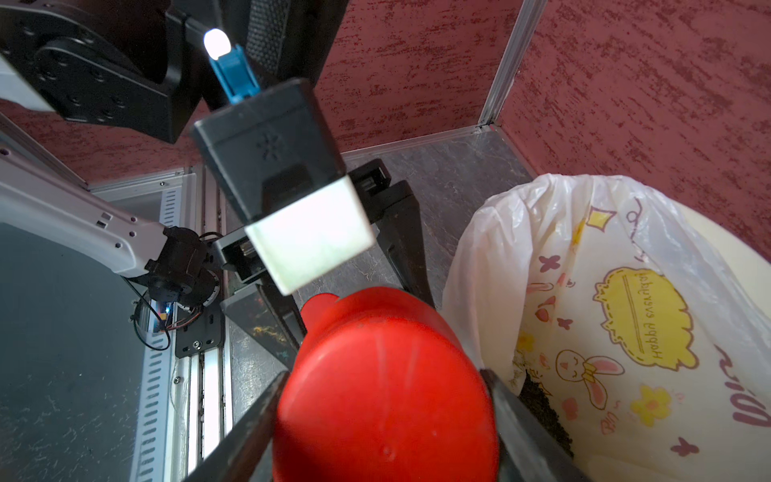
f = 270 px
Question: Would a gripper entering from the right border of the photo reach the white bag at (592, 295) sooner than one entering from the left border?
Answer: yes

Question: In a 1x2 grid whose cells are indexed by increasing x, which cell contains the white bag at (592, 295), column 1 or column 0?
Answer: column 1

